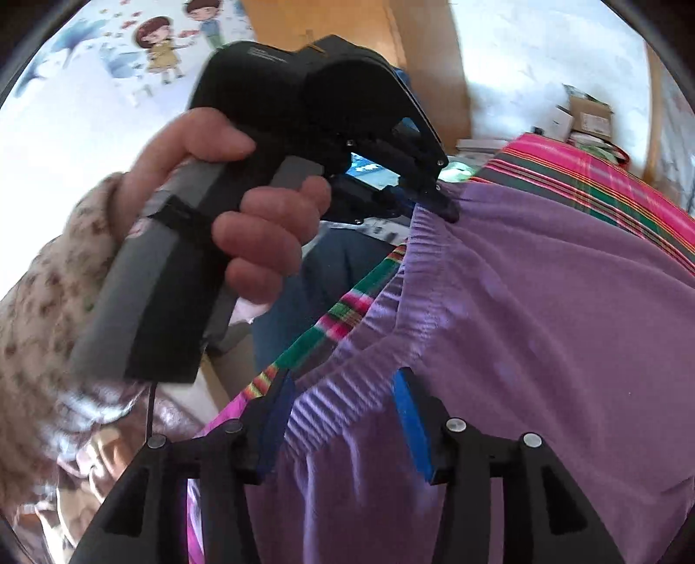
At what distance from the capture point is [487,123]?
0.988 m

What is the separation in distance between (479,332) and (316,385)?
0.291 feet

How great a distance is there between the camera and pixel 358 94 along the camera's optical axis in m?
0.082

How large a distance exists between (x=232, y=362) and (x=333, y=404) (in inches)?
42.46

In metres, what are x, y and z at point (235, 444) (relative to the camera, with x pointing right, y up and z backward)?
(-0.033, -0.043, -0.068)

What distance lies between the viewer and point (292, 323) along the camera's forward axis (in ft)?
1.036

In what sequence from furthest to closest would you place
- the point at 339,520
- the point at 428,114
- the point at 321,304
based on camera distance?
the point at 428,114
the point at 321,304
the point at 339,520

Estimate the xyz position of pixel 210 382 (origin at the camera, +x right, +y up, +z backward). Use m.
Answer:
(-0.369, -0.218, -0.644)

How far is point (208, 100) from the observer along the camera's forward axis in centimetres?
7.0

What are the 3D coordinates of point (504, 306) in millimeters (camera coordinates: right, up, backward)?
(89, -2, -130)

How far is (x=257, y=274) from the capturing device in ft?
0.264

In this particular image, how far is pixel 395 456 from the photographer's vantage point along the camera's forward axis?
0.105m

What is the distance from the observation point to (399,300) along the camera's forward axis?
0.157m

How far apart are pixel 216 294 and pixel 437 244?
141 mm

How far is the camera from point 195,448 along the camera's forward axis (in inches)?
2.56

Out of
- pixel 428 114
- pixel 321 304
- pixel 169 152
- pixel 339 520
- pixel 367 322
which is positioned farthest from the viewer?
pixel 428 114

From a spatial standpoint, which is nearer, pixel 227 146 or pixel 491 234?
pixel 227 146

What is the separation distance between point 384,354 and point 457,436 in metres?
0.067

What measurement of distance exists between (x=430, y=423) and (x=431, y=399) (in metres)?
0.014

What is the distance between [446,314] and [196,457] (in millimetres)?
131

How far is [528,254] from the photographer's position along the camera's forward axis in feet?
0.485

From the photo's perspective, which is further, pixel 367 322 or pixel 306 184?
pixel 367 322

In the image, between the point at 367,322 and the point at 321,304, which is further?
the point at 321,304
